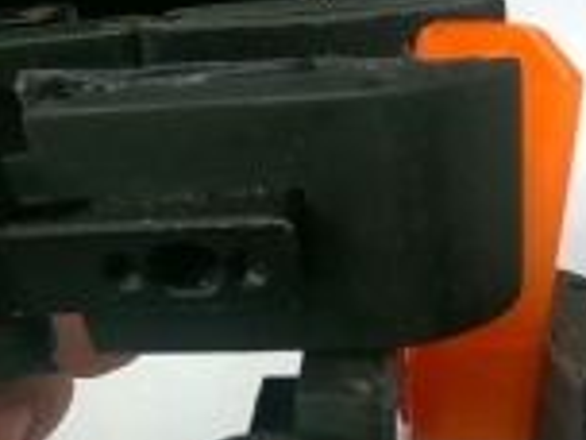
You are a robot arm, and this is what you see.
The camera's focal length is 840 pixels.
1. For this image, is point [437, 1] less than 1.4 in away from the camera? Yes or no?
No.
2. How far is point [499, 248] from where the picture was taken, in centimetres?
Roughly 6.0 cm.
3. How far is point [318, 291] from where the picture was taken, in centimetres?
Roughly 5.9 cm.
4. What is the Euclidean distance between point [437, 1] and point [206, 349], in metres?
Roughly 0.047 m.
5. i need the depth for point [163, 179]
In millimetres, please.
Roughly 58 mm.
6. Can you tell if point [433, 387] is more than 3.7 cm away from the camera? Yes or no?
Yes.
